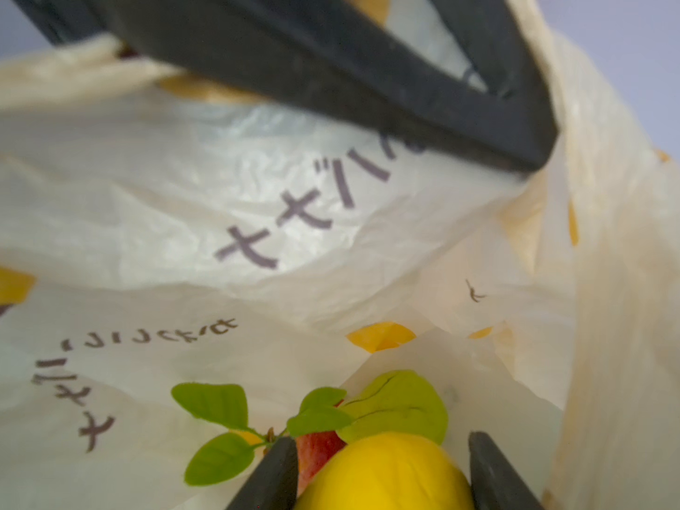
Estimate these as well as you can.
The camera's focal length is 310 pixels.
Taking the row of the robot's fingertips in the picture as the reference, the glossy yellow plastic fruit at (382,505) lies below it.
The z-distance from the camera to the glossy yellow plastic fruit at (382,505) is 72 millimetres.
